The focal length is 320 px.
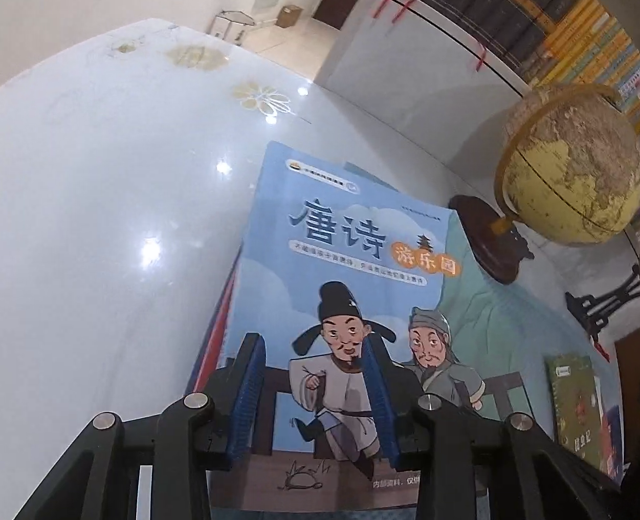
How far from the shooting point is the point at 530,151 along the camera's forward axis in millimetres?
237

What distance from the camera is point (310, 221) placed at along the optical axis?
0.177 metres

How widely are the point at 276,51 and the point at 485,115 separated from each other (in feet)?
8.006

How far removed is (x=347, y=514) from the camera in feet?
0.447

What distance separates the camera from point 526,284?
39.3 cm

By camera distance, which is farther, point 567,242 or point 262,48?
point 262,48

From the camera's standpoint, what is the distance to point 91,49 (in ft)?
0.841

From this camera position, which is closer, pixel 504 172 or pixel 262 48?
pixel 504 172

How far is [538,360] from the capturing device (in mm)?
298

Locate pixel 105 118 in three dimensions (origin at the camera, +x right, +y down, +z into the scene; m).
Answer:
(-0.192, -0.128, 0.214)

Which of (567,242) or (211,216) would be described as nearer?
(211,216)

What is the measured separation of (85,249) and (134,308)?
0.172ft

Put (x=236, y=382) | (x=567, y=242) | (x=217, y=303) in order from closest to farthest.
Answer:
(x=236, y=382) → (x=217, y=303) → (x=567, y=242)

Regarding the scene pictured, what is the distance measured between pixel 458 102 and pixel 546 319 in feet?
1.091

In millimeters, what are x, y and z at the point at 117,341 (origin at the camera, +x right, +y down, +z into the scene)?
(-108, 44, 140)

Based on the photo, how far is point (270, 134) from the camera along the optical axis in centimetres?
29.7

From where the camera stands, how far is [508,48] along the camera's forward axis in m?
0.298

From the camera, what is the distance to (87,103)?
213 mm

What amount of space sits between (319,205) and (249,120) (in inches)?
6.78

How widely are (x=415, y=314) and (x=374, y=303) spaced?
2.7 centimetres

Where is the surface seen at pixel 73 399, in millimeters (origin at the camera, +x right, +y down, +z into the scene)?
(-125, 71, 112)

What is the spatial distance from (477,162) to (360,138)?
0.201 metres

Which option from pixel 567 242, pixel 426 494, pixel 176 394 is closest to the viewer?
pixel 426 494
